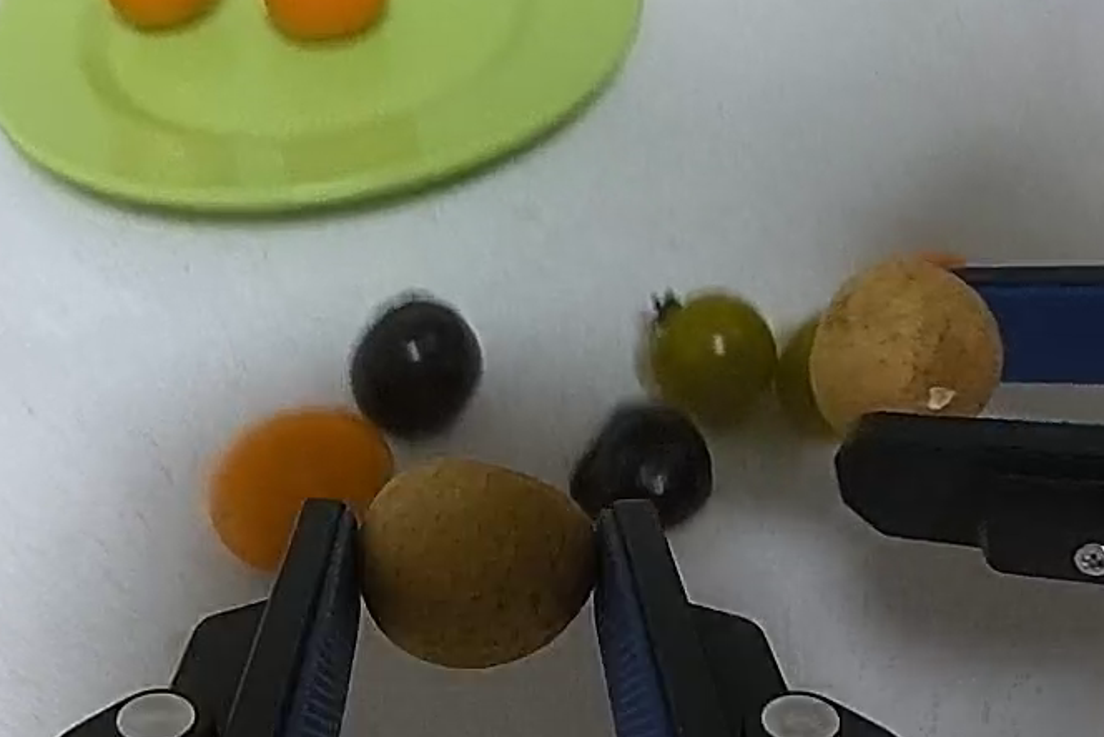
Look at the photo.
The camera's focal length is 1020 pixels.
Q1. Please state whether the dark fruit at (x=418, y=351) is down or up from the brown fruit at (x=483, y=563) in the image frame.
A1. up

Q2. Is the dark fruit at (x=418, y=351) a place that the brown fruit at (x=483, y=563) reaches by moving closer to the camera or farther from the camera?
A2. farther

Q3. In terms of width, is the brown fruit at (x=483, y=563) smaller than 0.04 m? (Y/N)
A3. Y

